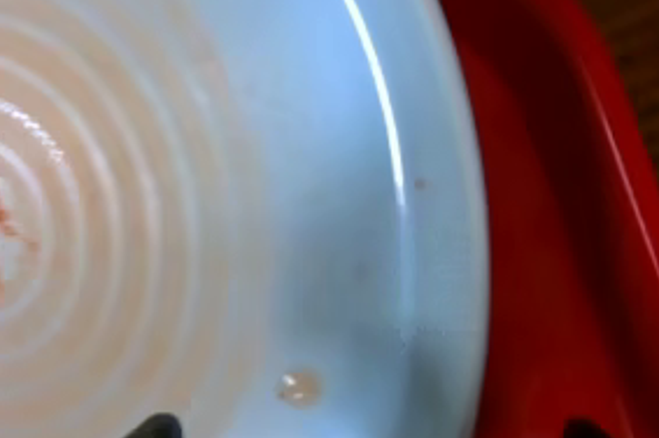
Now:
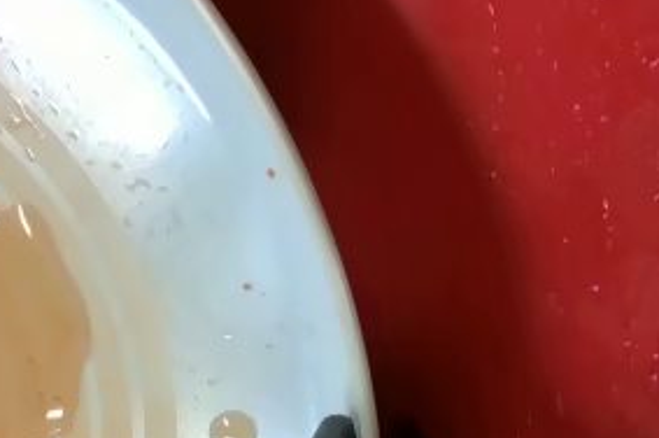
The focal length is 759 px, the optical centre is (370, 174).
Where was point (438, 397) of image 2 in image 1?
out of view
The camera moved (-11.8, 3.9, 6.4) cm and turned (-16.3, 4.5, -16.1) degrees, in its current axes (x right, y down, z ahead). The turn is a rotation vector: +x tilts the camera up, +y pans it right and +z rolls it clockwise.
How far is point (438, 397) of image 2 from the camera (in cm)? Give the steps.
Same point in image 1: out of view, so can't triangulate
Estimated depth ≈ 9.8 cm
